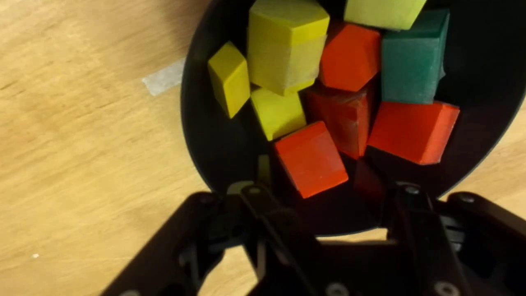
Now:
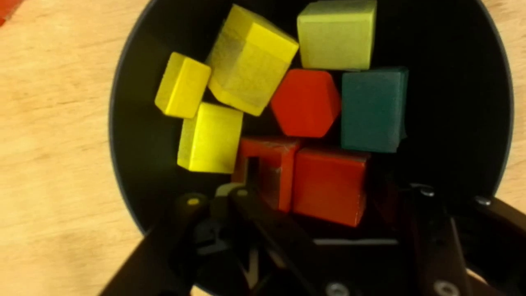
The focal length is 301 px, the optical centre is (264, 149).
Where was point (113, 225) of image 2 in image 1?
[176, 192]
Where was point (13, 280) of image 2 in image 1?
[110, 244]
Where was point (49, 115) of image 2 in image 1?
[92, 119]
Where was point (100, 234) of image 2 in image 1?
[168, 200]
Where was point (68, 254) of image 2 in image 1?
[146, 219]
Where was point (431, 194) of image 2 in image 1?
on the gripper
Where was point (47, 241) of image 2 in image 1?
[127, 214]
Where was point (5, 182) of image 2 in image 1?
[76, 180]
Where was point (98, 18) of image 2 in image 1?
[106, 18]
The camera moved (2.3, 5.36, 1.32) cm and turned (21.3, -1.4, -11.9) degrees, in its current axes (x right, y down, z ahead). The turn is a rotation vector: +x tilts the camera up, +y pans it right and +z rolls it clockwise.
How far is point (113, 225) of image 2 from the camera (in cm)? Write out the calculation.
In image 1: (176, 192)
Lens distortion: small
Corrected for the turn = (176, 192) rotated by (-21.3, 1.4, 11.9) degrees = (154, 295)
Parallax in y = 295 - 225 = 70 px
Pixels from centre = 295 - 149 = 146 px
Depth = (focal length × move down - pixels from centre × move ahead) / parallax = (301 × 5.36 - 146 × 1.32) / 70 = (1613.36 - 192.72) / 70 = 1420.64 / 70 = 20.3 cm
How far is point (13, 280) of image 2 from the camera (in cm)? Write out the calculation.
In image 1: (110, 244)
Lens distortion: small
Corrected for the turn = (110, 244) rotated by (-21.3, 1.4, 11.9) degrees = (59, 344)
Parallax in y = 344 - 280 = 64 px
Pixels from centre = 344 - 149 = 195 px
Depth = (focal length × move down - pixels from centre × move ahead) / parallax = (301 × 5.36 - 195 × 1.32) / 64 = (1613.36 - 257.4) / 64 = 1355.96 / 64 = 21.2 cm
